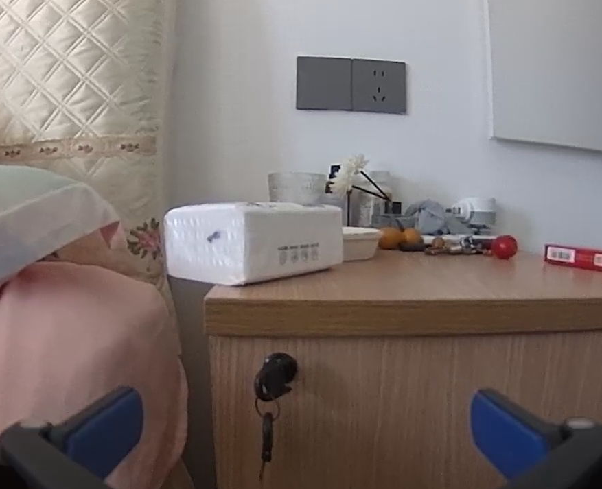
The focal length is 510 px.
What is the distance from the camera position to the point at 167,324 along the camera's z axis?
21.83 inches

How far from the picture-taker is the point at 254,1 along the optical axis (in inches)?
28.89

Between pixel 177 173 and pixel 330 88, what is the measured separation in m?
0.266

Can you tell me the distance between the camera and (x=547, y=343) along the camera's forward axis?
13.31 inches

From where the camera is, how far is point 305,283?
1.256 ft

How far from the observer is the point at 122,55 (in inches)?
24.03

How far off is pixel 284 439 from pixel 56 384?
0.161 m

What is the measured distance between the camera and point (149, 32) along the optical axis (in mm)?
630

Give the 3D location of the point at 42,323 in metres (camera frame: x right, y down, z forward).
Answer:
(-0.192, 0.056, 0.339)

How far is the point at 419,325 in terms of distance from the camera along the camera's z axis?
327 millimetres

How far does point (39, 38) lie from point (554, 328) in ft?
2.279

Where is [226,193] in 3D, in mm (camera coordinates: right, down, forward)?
(-113, -78, 761)

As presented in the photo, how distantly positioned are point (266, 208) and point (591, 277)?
31.6 cm

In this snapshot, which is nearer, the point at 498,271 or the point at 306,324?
the point at 306,324

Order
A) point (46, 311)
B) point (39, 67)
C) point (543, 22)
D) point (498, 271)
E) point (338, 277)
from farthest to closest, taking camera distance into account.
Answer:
point (543, 22)
point (39, 67)
point (498, 271)
point (338, 277)
point (46, 311)

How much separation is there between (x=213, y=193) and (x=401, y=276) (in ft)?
1.359

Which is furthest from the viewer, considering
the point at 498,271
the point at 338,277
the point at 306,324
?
the point at 498,271

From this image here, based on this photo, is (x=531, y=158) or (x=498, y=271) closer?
(x=498, y=271)

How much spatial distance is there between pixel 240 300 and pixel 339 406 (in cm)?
10.1

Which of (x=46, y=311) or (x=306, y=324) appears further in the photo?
(x=46, y=311)

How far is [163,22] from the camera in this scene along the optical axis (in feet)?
2.122

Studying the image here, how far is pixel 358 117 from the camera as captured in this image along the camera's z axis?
760mm

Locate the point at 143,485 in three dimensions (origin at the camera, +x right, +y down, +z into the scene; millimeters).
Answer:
(-137, 206, 389)
